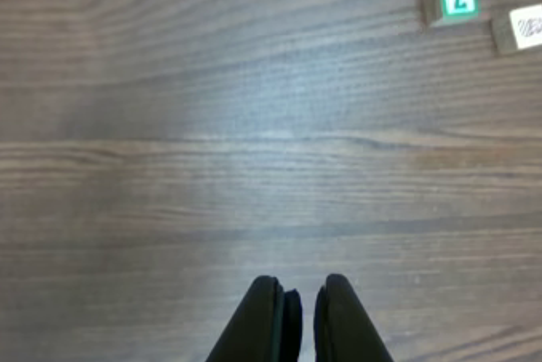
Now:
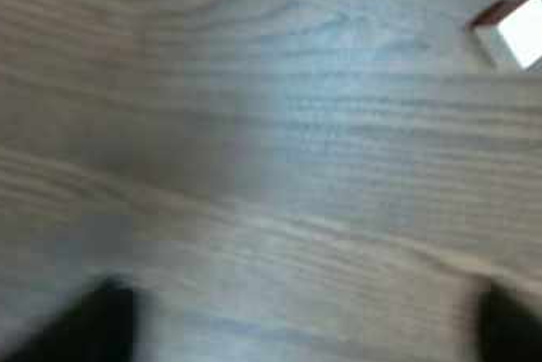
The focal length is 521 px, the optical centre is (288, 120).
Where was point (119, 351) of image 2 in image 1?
on the gripper
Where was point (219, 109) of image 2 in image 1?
[169, 71]
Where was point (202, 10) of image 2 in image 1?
[136, 3]
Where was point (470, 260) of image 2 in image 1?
[397, 134]
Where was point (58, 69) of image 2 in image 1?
[42, 73]
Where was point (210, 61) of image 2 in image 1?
[152, 38]
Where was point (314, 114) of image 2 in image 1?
[240, 55]
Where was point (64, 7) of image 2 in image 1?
[35, 27]
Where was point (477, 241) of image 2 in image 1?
[396, 118]
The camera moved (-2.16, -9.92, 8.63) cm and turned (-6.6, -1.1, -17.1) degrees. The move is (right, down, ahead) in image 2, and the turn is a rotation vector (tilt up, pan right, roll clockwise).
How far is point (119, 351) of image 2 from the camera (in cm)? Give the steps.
Same point in image 1: it moves with the camera, so can't triangulate
Depth by eye ≈ 8.8 cm
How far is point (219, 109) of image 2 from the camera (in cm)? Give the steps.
Same point in image 1: (169, 71)
Lens distortion: small
Without the rotation = (169, 71) rotated by (6.6, 1.1, 17.1) degrees = (206, -22)
Shift in y = -22 − 109 = -131 px
Pixels from centre = -22 − 120 = -142 px
Depth = (focal length × move down − pixels from centre × move ahead) / shift = (521 × (-9.92) − (-142) × 8.63) / (-131) = (-5168.32 − (-1225.46)) / (-131) = -3942.86 / (-131) = 30.1 cm
